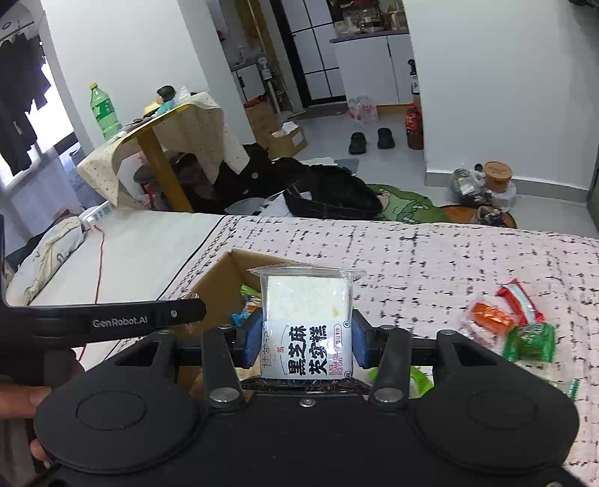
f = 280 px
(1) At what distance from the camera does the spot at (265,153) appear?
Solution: 1.49 meters
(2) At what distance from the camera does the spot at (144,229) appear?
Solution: 0.69 meters
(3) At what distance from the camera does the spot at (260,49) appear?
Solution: 2.53 meters
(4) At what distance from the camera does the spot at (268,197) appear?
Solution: 1.43 meters
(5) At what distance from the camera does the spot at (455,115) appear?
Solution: 1.00 meters
